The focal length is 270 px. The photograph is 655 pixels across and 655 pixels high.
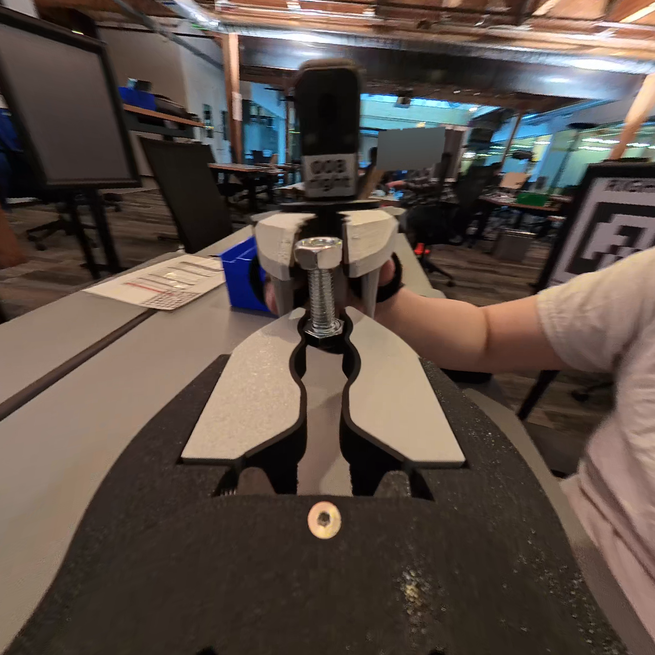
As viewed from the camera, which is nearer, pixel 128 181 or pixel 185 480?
pixel 185 480

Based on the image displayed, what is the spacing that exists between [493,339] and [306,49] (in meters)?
6.634

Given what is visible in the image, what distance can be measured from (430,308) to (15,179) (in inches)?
146.30

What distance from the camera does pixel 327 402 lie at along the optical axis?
1.150 ft

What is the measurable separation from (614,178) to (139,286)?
3.197ft

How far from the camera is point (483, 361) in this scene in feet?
1.227

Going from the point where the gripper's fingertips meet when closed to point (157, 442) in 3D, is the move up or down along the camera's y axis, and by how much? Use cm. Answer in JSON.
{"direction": "down", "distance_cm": 3.5}

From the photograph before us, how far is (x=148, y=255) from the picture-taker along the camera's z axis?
2.702 metres

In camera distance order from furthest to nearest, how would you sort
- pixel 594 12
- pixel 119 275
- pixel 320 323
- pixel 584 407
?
1. pixel 594 12
2. pixel 584 407
3. pixel 119 275
4. pixel 320 323

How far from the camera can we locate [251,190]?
4819 millimetres

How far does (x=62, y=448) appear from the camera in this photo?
0.262 meters

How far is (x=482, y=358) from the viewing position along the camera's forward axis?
373mm

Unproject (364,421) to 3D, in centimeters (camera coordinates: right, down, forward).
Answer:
(1.0, 2.5, 7.2)

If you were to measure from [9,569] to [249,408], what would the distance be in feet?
0.874

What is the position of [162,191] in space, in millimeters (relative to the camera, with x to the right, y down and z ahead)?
(-602, -494, 1001)

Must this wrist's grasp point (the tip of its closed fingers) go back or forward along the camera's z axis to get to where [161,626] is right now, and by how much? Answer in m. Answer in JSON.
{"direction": "back", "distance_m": 0.106}

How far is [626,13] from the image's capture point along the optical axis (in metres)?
3.688

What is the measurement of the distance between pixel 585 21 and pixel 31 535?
678.9 cm

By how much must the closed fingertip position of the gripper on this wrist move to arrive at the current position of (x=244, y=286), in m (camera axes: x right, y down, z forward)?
(-0.152, -0.068, 0.360)

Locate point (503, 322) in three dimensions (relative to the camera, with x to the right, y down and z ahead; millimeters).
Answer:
(227, -6, 355)

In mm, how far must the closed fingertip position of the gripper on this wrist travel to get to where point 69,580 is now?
118

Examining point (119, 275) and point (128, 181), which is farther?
point (128, 181)

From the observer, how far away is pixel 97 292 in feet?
1.739

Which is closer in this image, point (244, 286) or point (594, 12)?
point (244, 286)

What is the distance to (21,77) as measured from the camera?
1.825 ft

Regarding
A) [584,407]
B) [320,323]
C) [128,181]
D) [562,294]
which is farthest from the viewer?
[584,407]

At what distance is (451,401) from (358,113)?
0.193 meters
